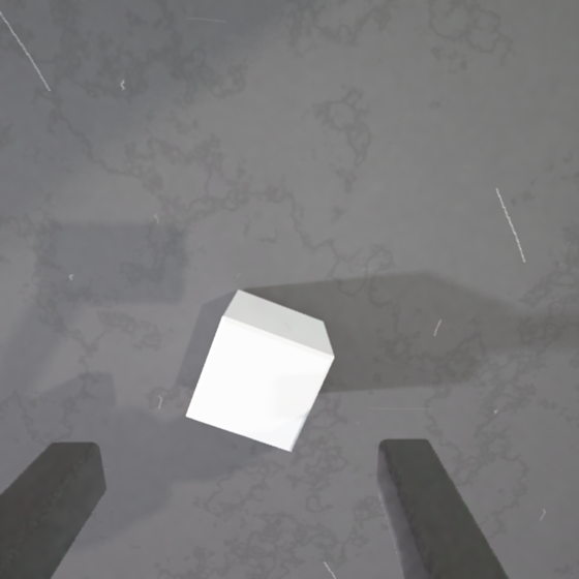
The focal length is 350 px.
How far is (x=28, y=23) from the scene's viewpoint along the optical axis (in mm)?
116

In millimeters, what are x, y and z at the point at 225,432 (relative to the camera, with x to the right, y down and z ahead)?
(-28, 63, 153)

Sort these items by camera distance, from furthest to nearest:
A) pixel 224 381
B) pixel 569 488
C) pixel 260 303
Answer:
1. pixel 569 488
2. pixel 260 303
3. pixel 224 381

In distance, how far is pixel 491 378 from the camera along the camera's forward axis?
5.82 inches

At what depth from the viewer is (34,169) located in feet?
0.416

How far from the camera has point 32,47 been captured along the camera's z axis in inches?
4.64

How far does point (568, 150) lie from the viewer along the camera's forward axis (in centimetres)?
12.7

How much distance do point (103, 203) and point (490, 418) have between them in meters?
0.183

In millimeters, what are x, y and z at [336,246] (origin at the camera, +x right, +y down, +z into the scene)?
(18, -17, 134)

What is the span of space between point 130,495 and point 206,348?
0.270 ft

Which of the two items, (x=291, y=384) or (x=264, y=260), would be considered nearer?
(x=291, y=384)

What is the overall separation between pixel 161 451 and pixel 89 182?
0.116 meters

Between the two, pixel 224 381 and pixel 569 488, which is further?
pixel 569 488

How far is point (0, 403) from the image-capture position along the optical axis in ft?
0.488

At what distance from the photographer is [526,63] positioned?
120mm

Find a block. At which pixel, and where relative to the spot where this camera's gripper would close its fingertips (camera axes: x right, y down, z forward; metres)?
(263, 371), offset (0.004, -0.018, 0.021)

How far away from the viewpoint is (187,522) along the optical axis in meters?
0.164

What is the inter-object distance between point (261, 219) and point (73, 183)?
7.0 centimetres
